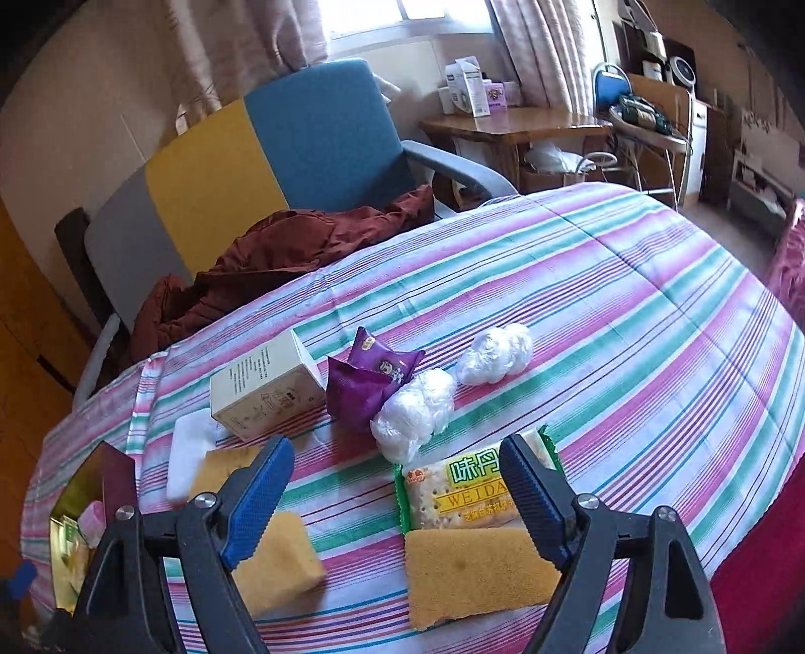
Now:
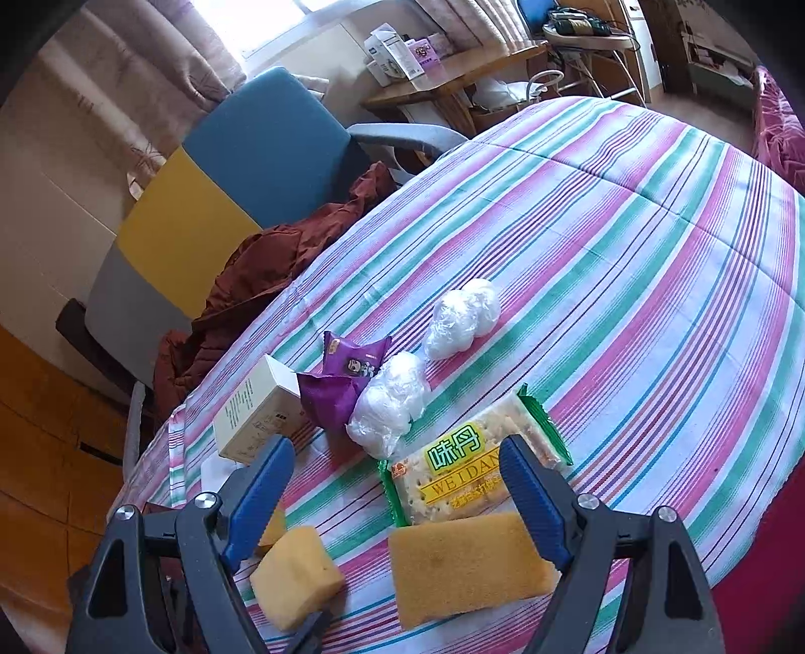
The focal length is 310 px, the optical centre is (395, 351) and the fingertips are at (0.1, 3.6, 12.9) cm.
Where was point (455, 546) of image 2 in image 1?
[478, 551]
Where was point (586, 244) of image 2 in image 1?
[611, 322]
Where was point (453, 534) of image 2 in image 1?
[477, 540]
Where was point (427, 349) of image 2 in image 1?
[465, 372]
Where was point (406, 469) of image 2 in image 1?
[424, 476]
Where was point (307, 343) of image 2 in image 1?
[326, 332]
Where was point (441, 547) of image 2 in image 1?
[464, 551]
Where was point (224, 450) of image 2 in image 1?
[218, 413]
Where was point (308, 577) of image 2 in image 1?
[294, 567]
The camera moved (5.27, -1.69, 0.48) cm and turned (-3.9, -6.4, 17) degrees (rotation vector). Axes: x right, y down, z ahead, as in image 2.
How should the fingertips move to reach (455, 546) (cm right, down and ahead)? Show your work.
In image 1: (478, 551)
Lens distortion: too large to triangulate
Estimated depth: about 11.7 cm
Right of the camera: about 2.7 cm
Down from the camera: about 8.7 cm
Offset = (right, down, depth) - fingertips = (2.7, 8.7, 11.7) - (0.1, 3.6, 12.9) = (2.6, 5.1, -1.2) cm
Between the fingers? no
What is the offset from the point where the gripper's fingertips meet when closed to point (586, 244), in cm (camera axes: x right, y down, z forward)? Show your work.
In image 1: (611, 322)
Lens distortion: too large to triangulate
Estimated depth: about 20.4 cm
Right of the camera: about 15.4 cm
Down from the camera: about -8.6 cm
Offset = (right, down, depth) - fingertips = (15.4, -8.6, 20.4) - (0.1, 3.6, 12.9) = (15.3, -12.2, 7.5) cm
Between the fingers? no
